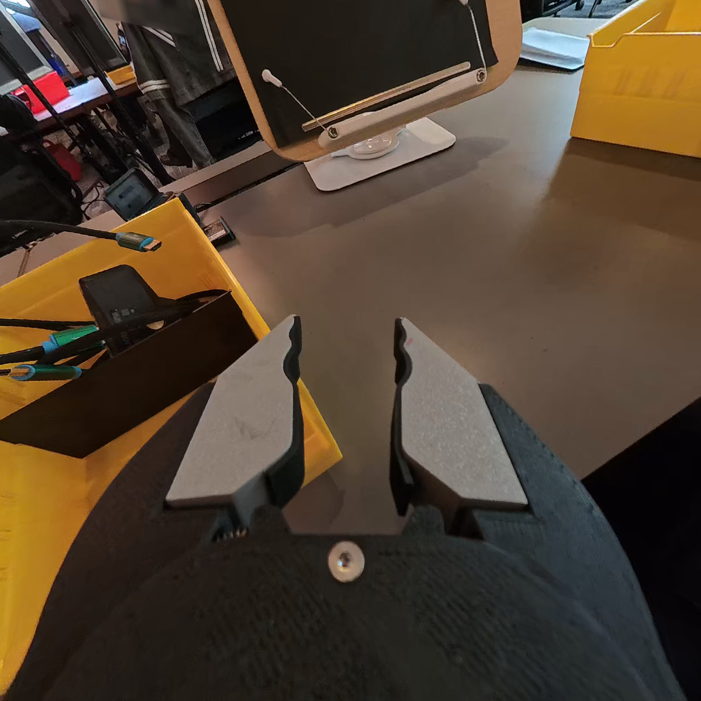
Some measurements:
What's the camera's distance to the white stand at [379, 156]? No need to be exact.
0.48m.

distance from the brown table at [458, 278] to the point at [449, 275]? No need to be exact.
0.01m.

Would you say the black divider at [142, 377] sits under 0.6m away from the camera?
Yes.

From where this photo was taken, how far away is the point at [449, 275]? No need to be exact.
0.31m.

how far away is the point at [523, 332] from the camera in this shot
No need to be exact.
0.26m.

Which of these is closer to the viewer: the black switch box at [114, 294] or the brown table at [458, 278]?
The black switch box.

